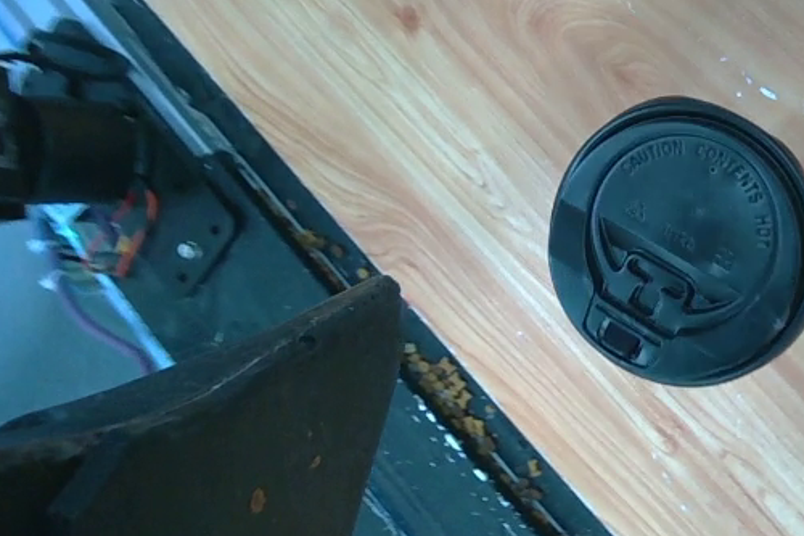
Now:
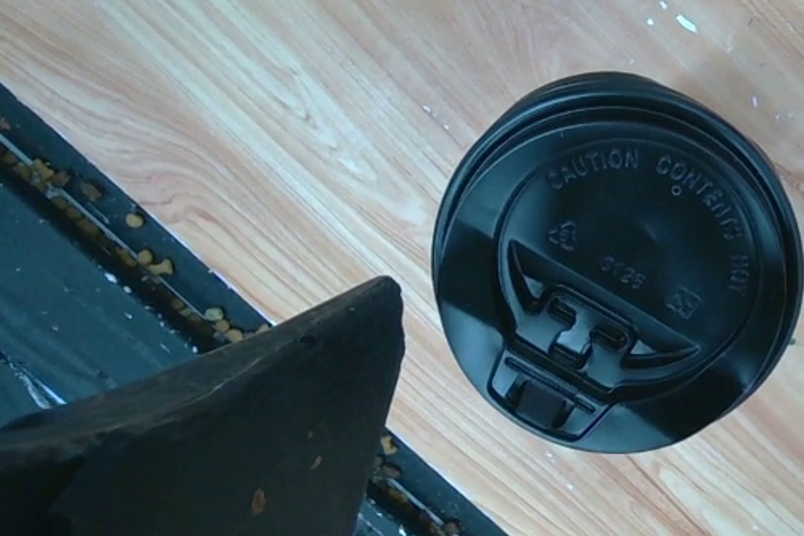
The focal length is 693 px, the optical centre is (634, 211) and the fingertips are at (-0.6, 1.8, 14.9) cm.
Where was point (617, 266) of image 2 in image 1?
[675, 232]
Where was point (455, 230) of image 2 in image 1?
[560, 206]
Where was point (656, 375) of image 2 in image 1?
[707, 318]
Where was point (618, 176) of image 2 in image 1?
[672, 162]
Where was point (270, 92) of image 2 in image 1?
[460, 168]
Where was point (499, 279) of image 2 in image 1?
[592, 247]
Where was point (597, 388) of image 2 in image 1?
[663, 329]
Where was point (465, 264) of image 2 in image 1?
[566, 230]
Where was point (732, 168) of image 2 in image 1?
[755, 153]
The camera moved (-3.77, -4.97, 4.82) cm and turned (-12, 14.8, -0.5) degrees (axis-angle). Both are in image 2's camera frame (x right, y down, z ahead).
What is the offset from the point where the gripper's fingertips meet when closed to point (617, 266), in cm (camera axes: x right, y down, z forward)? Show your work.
In image 1: (675, 232)
Lens distortion: small
Corrected for the turn = (675, 232) rotated by (12, -14.8, 0.5) degrees = (493, 83)
Disparity in y = 83 - 266 = -183 px
Pixels from centre = 83 - 211 = -128 px
Depth = (focal length * move down - pixels from centre * move ahead) / disparity = (693 * (-4.97) - (-128) * 4.82) / (-183) = (-3444.21 - (-616.96)) / (-183) = -2827.25 / (-183) = 15.4 cm
Right of the camera = (x - centre x) * depth / focal length = (617 - 634) * 15.4 / 693 = -0.4 cm
Down from the camera = (y - centre y) * depth / focal length = (266 - 211) * 15.4 / 693 = 1.2 cm
Offset = (right, down, depth) - fingertips = (-0.4, 1.2, 15.4) - (-0.6, 1.8, 14.9) = (0.2, -0.6, 0.5) cm
Is that point where the fingertips would close? maybe
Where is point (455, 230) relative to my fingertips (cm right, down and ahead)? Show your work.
In image 1: (560, 206)
Lens distortion: small
Corrected for the turn = (560, 206) rotated by (12, -14.8, 0.5) degrees = (365, 51)
Disparity in y = 51 - 230 = -179 px
Pixels from centre = 51 - 211 = -160 px
Depth = (focal length * move down - pixels from centre * move ahead) / disparity = (693 * (-4.97) - (-160) * 4.82) / (-179) = (-3444.21 - (-771.2)) / (-179) = -2673.01 / (-179) = 14.9 cm
Right of the camera = (x - centre x) * depth / focal length = (455 - 634) * 14.9 / 693 = -3.8 cm
Down from the camera = (y - centre y) * depth / focal length = (230 - 211) * 14.9 / 693 = 0.4 cm
Offset = (right, down, depth) - fingertips = (-3.8, 0.4, 14.9) - (-0.6, 1.8, 14.9) = (-3.2, -1.4, 0.0) cm
Is that point where the fingertips would close? maybe
